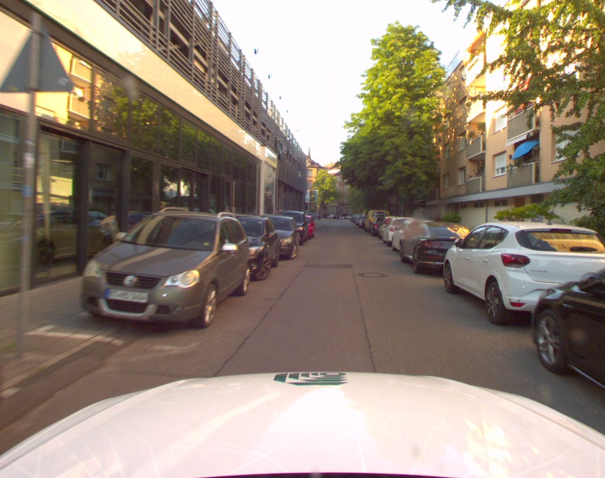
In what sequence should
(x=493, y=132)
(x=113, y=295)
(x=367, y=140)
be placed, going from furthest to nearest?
(x=367, y=140) > (x=493, y=132) > (x=113, y=295)

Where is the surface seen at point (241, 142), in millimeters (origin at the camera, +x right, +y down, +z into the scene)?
(-3150, -5011, 22641)

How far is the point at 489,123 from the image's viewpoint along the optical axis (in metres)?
28.5

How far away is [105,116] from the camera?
121 feet

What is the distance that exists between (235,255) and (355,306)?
2.21 metres

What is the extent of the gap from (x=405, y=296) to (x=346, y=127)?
33.4m

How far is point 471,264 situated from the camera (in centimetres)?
738

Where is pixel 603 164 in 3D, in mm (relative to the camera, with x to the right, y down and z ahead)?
(8726, -2154, 12566)

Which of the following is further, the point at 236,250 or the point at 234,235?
the point at 234,235

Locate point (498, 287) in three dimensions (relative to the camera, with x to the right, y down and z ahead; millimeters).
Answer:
(2755, 666, 6223)

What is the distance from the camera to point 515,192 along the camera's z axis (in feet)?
74.3

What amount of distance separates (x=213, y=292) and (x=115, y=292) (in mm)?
1343

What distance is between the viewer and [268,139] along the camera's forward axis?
33.2 metres

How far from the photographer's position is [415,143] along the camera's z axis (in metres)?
31.2

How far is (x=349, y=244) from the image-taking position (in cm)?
2249

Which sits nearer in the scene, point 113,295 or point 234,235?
point 113,295

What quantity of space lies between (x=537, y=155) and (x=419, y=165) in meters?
8.88

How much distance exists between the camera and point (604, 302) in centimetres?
364

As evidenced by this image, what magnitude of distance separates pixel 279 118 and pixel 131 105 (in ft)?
85.7

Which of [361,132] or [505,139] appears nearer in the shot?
[505,139]

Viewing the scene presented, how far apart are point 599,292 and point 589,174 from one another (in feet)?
33.8

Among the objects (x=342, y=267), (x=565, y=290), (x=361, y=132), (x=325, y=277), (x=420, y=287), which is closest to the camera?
(x=565, y=290)

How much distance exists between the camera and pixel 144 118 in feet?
123
